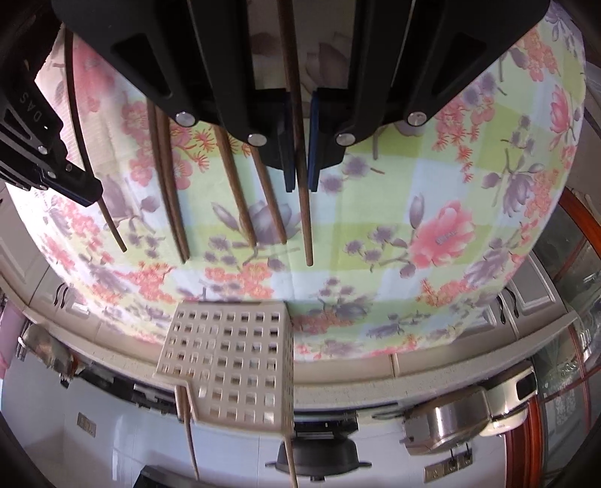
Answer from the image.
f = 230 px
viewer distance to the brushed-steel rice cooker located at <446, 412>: 42.5 cm
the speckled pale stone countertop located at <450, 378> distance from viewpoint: 32.1 cm
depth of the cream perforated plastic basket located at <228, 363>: 19.6 cm
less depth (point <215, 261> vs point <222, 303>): point <215, 261>
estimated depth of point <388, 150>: 13.7 cm
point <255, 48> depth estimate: 9.4 cm
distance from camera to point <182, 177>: 15.0 cm
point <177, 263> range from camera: 21.5 cm
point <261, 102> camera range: 6.1 cm
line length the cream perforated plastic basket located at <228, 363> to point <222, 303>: 8.3 cm
